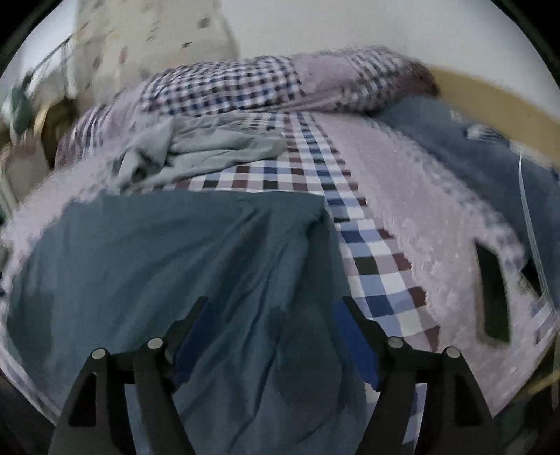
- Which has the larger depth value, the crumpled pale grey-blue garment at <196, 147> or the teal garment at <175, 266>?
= crumpled pale grey-blue garment
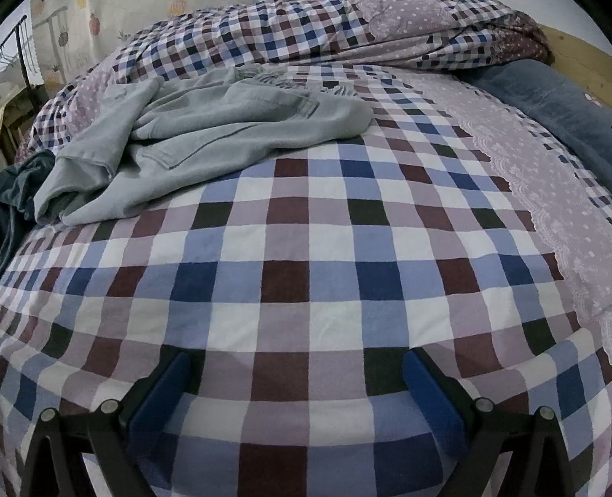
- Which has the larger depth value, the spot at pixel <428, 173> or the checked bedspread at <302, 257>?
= spot at pixel <428, 173>
